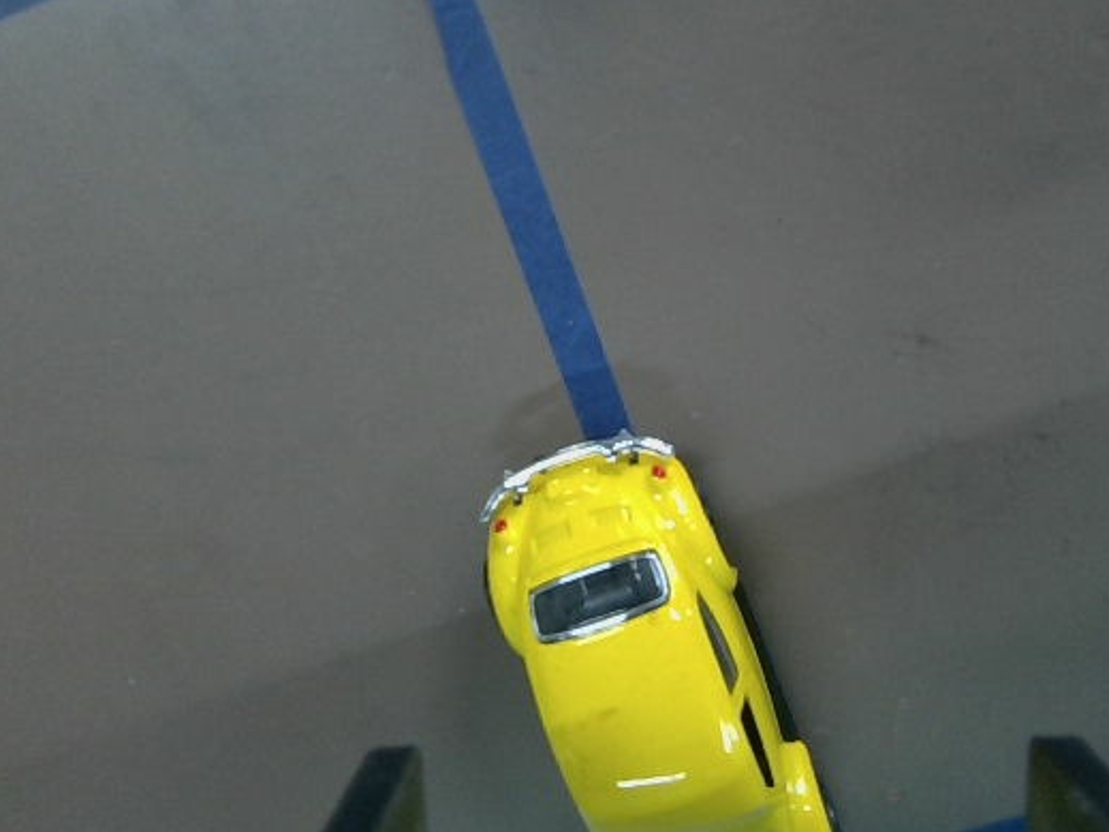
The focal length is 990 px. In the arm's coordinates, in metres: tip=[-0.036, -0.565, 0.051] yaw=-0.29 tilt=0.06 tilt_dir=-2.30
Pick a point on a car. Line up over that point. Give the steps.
Car: at (652, 696)
Where the gripper would land: (713, 705)
Error right in the picture ≈ -0.010 m
Error up in the picture ≈ 0.003 m
Picture right, in the arm's axes = (cos(yaw), sin(yaw)) = (cos(-0.29), sin(-0.29)) = (0.958, -0.286)
Picture up, in the arm's axes = (-sin(yaw), cos(yaw)) = (0.286, 0.958)
Move = error right × picture right + error up × picture up = -0.010 × (0.958, -0.286) + 0.003 × (0.286, 0.958) = (-0.009, 0.006) m
Goal = tip + move = (-0.036, -0.565) + (-0.009, 0.006) = (-0.045, -0.559) m
Distance to move = √((-0.009)² + 0.006²) = 0.011 m
Already lined up (within 0.02 m)? 0.011 < 0.02, so yes
